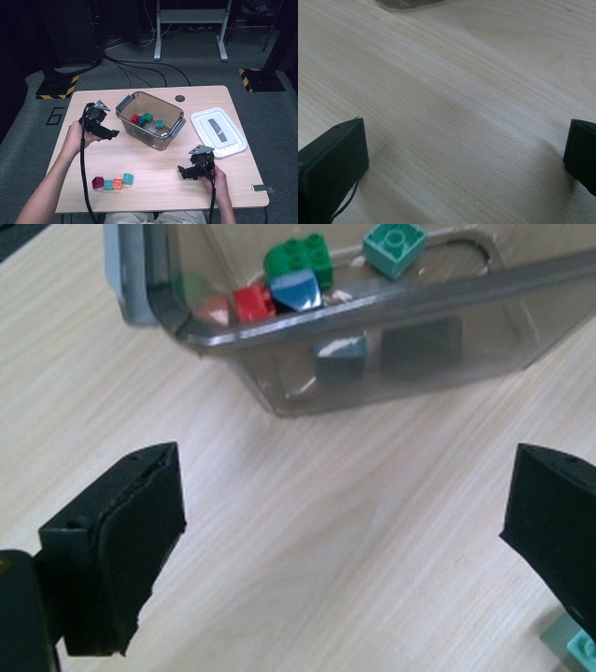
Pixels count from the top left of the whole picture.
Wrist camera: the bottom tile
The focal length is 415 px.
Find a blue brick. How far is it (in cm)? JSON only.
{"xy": [296, 289], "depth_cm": 27.1}
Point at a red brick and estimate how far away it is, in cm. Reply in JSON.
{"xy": [253, 302], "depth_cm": 26.9}
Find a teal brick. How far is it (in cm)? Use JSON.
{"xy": [394, 243], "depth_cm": 29.0}
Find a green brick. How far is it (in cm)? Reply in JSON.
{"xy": [301, 255], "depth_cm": 28.7}
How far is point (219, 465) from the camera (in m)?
0.275
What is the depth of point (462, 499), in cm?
25.3
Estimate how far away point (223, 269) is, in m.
0.278
